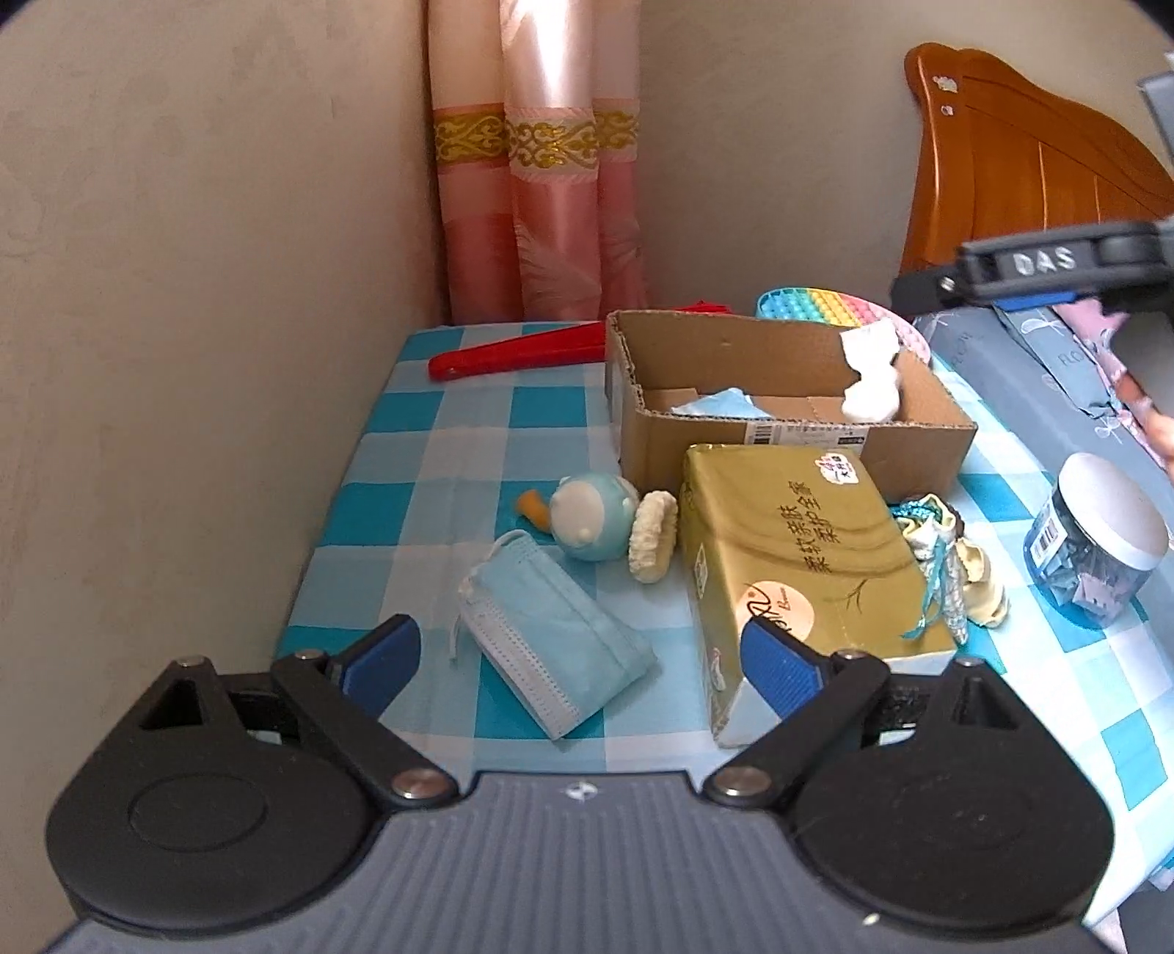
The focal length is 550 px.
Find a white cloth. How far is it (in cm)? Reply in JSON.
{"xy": [870, 375], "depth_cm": 34.5}
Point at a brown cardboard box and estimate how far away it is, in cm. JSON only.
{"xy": [932, 439], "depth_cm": 28.0}
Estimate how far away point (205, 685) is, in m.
0.075
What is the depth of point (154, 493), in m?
0.158
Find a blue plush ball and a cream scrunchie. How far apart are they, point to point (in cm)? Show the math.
Blue plush ball: at (595, 518), depth: about 26.1 cm
Cream scrunchie: at (654, 536), depth: about 25.8 cm
Difference in the image plane: about 2.9 cm
Depth difference = 26.1 - 25.8 = 0.3 cm
Distance = sqrt(difference in the image plane^2 + depth difference^2) = sqrt(2.9^2 + 0.3^2) = 2.9 cm
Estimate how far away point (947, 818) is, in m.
0.045
